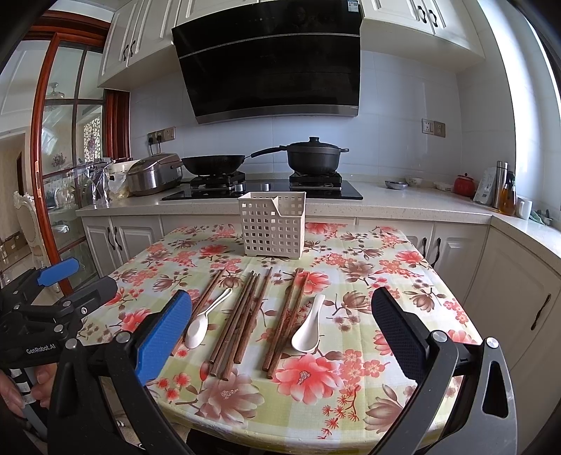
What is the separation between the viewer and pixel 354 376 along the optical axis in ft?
0.702

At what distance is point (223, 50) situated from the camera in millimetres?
749

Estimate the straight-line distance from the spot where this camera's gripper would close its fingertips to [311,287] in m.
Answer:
0.292

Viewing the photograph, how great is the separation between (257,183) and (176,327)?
1014 mm

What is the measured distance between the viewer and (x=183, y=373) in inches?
8.56

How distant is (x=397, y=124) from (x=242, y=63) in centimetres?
90.5

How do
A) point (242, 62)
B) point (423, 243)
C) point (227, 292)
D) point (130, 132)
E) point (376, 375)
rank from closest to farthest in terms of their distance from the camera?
point (376, 375), point (227, 292), point (423, 243), point (242, 62), point (130, 132)

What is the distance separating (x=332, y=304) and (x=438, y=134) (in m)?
1.271

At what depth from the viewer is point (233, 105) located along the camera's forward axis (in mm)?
1002

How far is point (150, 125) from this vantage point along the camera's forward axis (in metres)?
1.233

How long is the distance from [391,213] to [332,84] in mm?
710

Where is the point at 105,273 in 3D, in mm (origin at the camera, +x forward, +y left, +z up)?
(1025, 1135, -270)

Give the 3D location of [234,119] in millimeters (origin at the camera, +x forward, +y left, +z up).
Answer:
(1150, 287, 673)

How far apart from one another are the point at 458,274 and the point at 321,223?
2.116ft

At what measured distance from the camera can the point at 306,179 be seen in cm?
84.8

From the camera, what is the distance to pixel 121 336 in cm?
6.2

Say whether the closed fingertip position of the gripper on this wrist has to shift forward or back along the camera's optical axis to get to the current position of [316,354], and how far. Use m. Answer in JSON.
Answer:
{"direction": "forward", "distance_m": 0.126}

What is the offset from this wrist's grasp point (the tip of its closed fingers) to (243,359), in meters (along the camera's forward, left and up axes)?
(0.120, 0.052, -0.135)

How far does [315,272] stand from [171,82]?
1.546m

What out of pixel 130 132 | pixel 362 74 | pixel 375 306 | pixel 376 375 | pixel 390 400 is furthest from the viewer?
pixel 130 132

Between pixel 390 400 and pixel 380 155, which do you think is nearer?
pixel 390 400

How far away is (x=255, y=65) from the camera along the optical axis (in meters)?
0.817

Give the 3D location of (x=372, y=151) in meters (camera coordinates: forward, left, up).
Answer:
(1.089, -0.514, 0.456)

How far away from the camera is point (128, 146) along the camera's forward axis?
4.252 feet

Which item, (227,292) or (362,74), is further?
(362,74)

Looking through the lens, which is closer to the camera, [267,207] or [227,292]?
[227,292]

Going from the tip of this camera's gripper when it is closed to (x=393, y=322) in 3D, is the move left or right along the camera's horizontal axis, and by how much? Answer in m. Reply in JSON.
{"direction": "right", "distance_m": 0.051}
